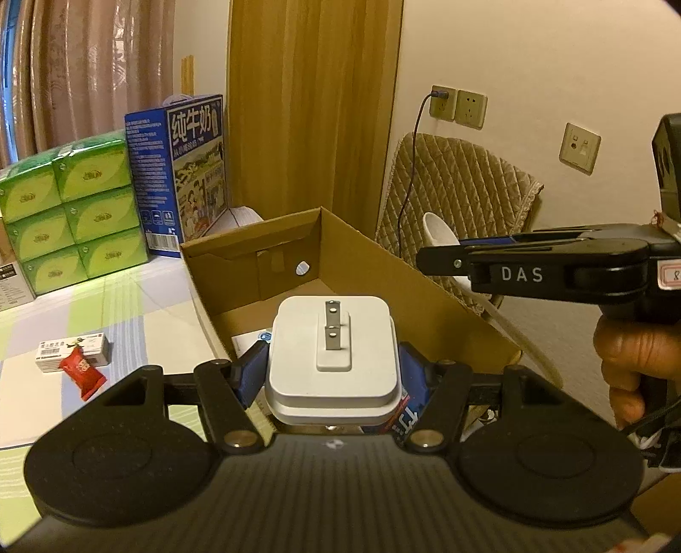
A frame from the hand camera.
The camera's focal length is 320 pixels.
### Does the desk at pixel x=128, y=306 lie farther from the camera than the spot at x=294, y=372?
yes

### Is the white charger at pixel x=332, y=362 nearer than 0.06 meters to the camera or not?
no

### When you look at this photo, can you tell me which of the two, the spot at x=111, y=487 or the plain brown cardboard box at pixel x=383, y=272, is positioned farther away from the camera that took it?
the plain brown cardboard box at pixel x=383, y=272

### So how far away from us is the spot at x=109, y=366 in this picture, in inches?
13.1 inches

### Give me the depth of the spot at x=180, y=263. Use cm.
53.0 centimeters

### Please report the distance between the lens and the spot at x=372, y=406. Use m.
0.120 meters

